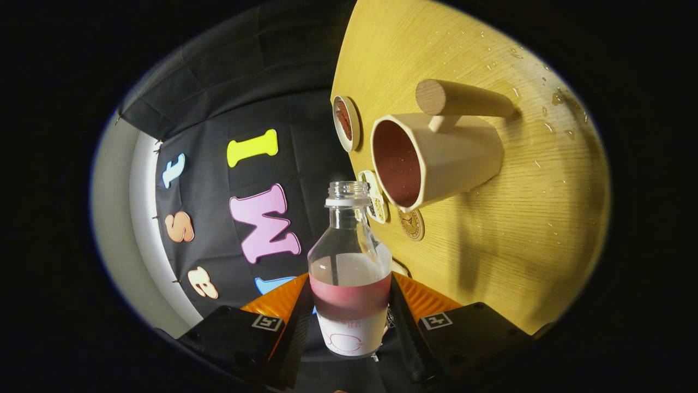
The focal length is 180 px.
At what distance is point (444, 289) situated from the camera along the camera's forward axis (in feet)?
0.910

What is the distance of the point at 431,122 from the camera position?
9.4 centimetres

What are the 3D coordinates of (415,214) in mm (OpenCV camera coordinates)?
(117, 23, 332)

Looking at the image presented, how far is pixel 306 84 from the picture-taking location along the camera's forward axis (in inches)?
30.92

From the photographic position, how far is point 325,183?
2.597 ft

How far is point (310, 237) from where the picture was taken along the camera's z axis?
761 mm

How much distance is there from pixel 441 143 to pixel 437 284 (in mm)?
325

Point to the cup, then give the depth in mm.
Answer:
(434,159), 95 mm

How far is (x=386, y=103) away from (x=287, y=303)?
1.350 ft

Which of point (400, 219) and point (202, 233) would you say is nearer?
point (400, 219)

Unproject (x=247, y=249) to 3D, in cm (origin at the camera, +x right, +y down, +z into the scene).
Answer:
(-51.1, 24.9, 72.3)

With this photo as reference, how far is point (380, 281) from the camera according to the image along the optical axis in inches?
4.24

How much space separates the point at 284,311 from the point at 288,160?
81.4 cm

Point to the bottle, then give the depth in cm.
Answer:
[349, 273], 10.4 cm

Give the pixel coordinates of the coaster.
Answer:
(347, 124)

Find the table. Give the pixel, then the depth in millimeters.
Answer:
(507, 229), 139 millimeters

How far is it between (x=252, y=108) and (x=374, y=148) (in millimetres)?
1070

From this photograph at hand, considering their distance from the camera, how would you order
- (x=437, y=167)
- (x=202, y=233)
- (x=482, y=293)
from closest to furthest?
(x=437, y=167)
(x=482, y=293)
(x=202, y=233)

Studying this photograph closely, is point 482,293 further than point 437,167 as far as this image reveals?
Yes

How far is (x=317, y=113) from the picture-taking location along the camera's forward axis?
0.828 meters

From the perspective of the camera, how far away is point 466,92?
0.183 ft
